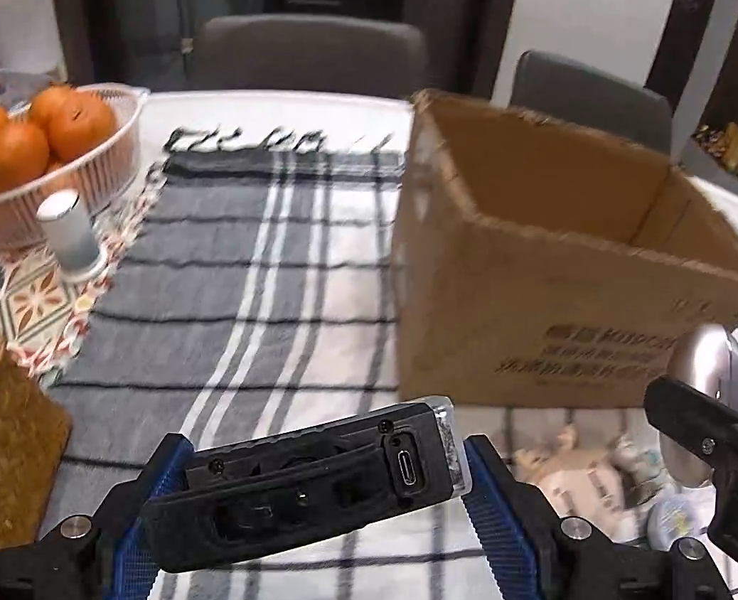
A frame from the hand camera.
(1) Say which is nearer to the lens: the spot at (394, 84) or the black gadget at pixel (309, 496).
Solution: The black gadget at pixel (309, 496) is closest.
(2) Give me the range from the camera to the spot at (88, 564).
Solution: Roughly 6.0 cm from the viewpoint.
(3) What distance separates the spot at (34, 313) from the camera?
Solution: Somewhere near 29.1 cm.
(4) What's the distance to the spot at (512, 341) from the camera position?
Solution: It's roughly 22.8 cm from the lens.
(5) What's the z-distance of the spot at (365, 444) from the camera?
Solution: The camera is 9.8 cm from the spot at (365, 444).
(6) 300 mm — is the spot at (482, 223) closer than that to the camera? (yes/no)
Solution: yes
